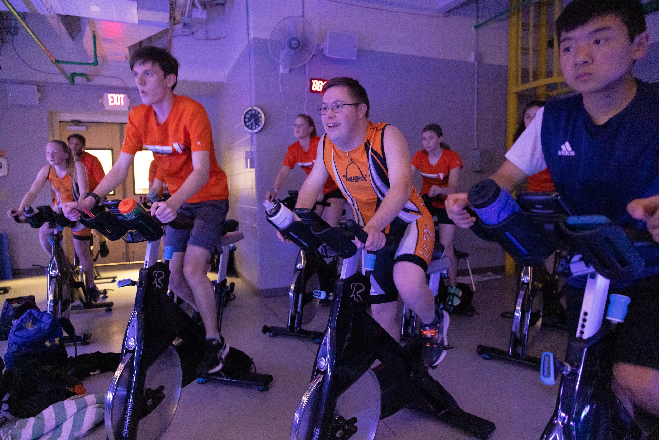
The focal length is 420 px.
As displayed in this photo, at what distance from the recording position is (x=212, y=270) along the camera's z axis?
5656 mm

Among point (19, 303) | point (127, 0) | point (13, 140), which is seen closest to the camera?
point (19, 303)

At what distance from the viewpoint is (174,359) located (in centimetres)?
187

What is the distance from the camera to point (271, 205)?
4.16 feet

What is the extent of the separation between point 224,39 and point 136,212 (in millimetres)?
4706

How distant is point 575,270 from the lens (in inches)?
40.0

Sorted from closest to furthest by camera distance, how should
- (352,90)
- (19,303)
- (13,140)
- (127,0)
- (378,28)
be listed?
1. (352,90)
2. (19,303)
3. (127,0)
4. (378,28)
5. (13,140)

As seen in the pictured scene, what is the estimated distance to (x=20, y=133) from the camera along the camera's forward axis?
5.75 m

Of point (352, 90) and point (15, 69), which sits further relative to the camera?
point (15, 69)

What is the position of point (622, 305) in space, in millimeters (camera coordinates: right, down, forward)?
(735, 214, 1051)

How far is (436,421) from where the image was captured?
2033 millimetres

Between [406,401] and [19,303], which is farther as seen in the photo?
[19,303]

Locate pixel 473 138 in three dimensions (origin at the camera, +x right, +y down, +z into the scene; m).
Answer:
(1.86, -1.05, 5.38)

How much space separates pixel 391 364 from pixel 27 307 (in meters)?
2.85

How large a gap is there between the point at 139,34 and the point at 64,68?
62.5 inches

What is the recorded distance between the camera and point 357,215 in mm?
2115

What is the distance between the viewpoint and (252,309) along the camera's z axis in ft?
13.1

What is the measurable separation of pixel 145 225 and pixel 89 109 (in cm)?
546

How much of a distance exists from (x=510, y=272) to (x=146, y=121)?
4.79 metres

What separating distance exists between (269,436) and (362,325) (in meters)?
0.83

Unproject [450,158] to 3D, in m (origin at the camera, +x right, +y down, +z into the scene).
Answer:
(1.15, -0.58, 3.98)

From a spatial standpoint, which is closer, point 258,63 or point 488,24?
point 258,63

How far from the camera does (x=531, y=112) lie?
2.98 metres
